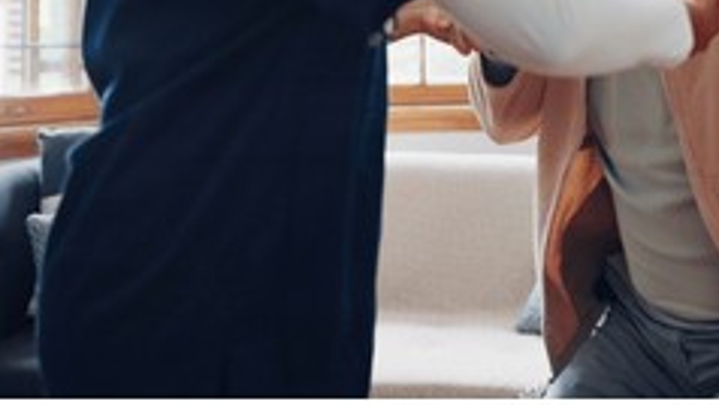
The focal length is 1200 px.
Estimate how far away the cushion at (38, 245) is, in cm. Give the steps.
Edges: (54, 194), (28, 315)
Physical size ≈ 27.6 cm
Size in the image = √((54 - 28)² + (315 - 194)²) = 124 px
Depth = focal length × physical size / size in the image = 1200 × 27.6 / 124 = 267.1 cm
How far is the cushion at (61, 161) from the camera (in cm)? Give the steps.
Edges: (60, 127), (60, 195)
Physical size ≈ 17.3 cm
Size in the image = 195 - 127 = 68 px
Depth = focal length × physical size / size in the image = 1200 × 17.3 / 68 = 305.3 cm
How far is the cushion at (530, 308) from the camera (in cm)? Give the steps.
Edges: (537, 285), (533, 335)
Physical size ≈ 11.9 cm
Size in the image = √((537 - 533)² + (335 - 285)²) = 50 px
Depth = focal length × physical size / size in the image = 1200 × 11.9 / 50 = 285.6 cm
